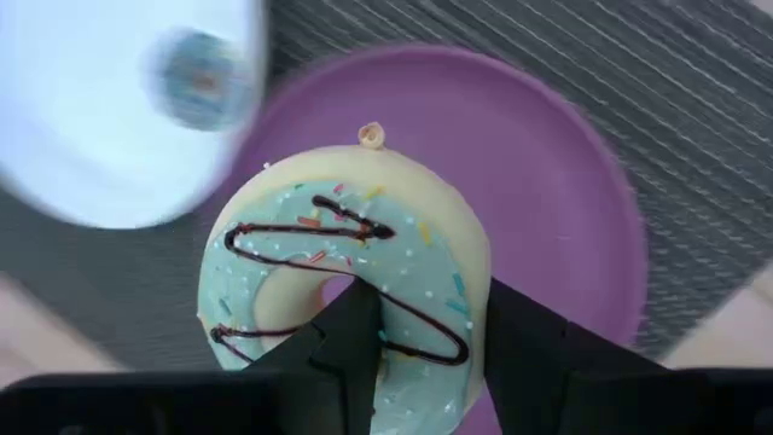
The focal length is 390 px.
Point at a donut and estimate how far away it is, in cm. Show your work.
Pixel: (344, 210)
Edge pixels: (222, 211), (483, 326)
Span in the image = sqrt((483 - 222)^2 + (326 - 211)^2) = 285 px
True span: about 6.6 cm
Depth = focal length * true span / span in the image = 390 * 6.6 / 285 = 9.0 cm
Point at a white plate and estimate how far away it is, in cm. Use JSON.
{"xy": [109, 164], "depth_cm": 22.0}
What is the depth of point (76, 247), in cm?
25.1
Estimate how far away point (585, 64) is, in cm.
16.3
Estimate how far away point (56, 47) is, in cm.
21.0
